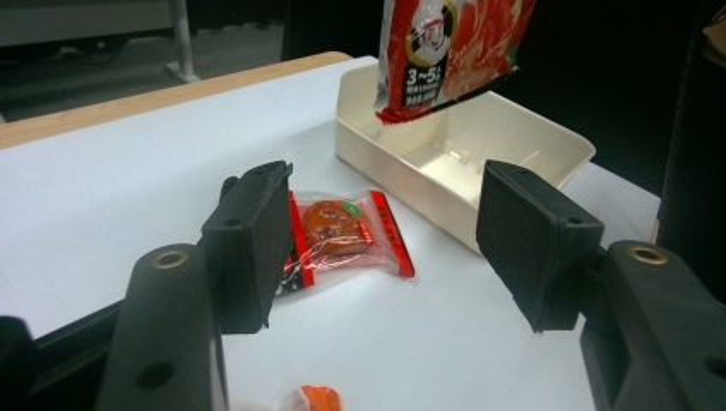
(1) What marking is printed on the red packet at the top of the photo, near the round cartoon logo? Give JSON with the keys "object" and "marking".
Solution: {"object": "red packet", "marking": "the numbers 3~5 in white"}
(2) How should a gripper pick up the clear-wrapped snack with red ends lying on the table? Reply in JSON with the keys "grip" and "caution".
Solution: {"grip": "close gently around the wrapped snack", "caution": "avoid squeezing hard, as the food inside could be crushed"}
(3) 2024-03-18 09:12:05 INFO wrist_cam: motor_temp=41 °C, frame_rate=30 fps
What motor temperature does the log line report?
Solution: The log line reports a motor temperature of 41 °C.
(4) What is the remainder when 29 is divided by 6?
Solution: The remainder is 5.
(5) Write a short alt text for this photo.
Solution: Two black gripper fingers frame a wrapped snack on a white table, with a cream tray and a red packet behind it.
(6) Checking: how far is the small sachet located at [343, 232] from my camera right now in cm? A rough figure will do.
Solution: Roughly 30 centimetres.
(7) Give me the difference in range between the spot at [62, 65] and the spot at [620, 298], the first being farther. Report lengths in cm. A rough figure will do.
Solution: Roughly 166 centimetres.
